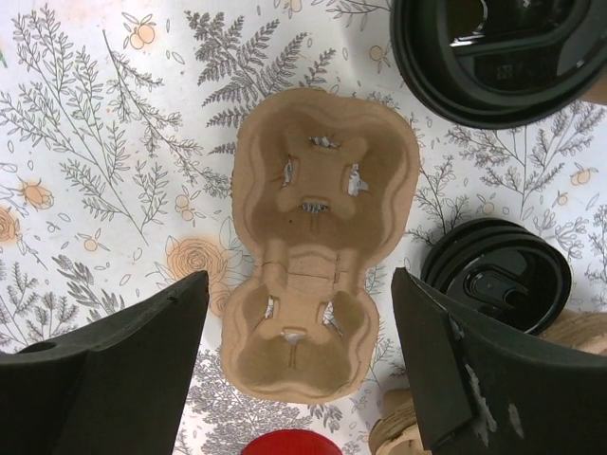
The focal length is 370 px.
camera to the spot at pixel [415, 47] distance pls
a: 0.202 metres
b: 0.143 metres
b: 0.143 metres
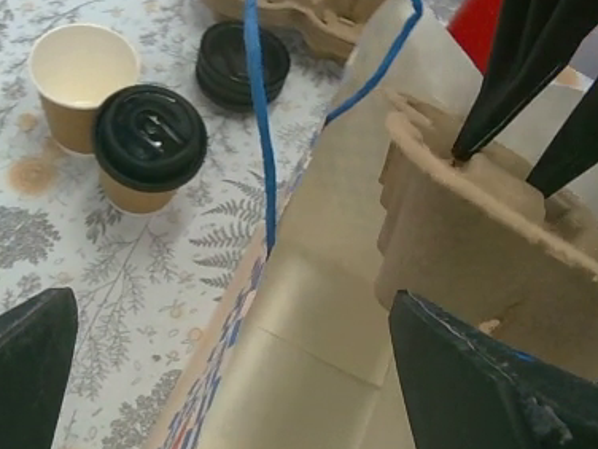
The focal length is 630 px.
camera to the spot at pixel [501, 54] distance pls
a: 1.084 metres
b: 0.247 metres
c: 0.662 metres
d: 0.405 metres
b: 0.247 metres
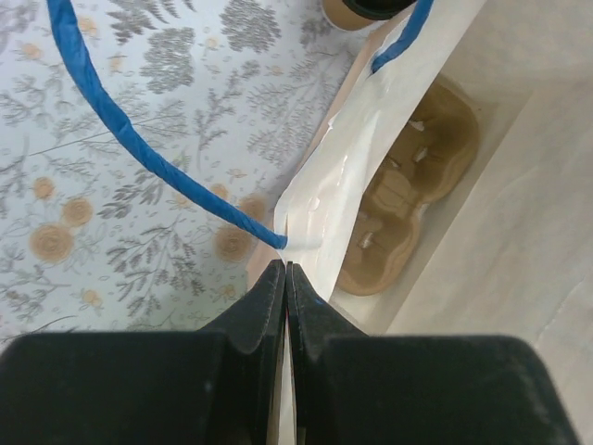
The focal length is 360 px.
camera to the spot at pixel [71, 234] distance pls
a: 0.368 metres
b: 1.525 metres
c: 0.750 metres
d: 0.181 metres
a: 0.368 metres
